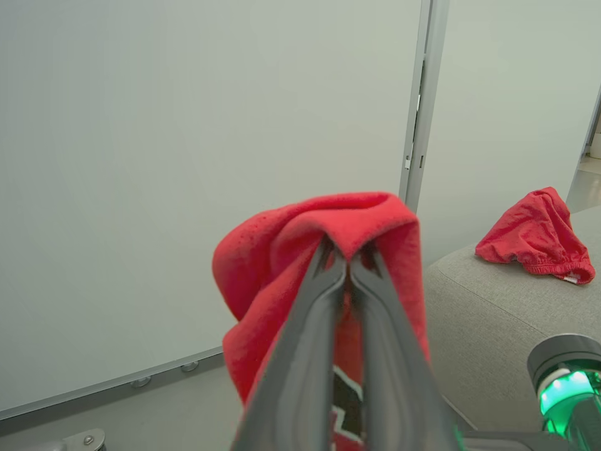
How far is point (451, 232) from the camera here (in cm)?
97.3

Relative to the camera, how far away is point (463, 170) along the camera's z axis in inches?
35.16

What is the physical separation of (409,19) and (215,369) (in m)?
0.935

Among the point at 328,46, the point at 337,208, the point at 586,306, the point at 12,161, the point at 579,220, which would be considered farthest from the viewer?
the point at 579,220

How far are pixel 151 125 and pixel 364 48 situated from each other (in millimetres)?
442

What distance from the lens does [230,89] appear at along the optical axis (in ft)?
1.784

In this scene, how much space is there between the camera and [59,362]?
1.980 ft

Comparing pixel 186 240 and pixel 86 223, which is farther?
pixel 186 240

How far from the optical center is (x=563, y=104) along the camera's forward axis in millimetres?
1003

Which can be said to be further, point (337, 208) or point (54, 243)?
point (54, 243)

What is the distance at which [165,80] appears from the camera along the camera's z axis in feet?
1.639

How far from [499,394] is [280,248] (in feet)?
1.709

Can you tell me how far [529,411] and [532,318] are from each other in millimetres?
130

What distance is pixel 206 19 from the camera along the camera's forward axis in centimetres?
48.6

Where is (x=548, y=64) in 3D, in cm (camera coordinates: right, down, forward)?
(82.4, -54.0, 89.2)

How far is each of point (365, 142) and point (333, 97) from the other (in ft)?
0.451

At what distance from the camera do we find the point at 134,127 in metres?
0.511

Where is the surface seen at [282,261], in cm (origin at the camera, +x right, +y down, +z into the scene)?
(-0.6, 1.3, 11.1)

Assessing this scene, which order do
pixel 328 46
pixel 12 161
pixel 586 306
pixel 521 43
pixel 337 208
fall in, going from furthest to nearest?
pixel 521 43 → pixel 328 46 → pixel 12 161 → pixel 586 306 → pixel 337 208

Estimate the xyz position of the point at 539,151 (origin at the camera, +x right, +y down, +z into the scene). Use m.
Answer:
(0.906, -0.281, 1.039)

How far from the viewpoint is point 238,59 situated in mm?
529

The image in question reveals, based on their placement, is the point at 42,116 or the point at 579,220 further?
the point at 579,220

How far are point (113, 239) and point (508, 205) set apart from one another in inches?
47.86
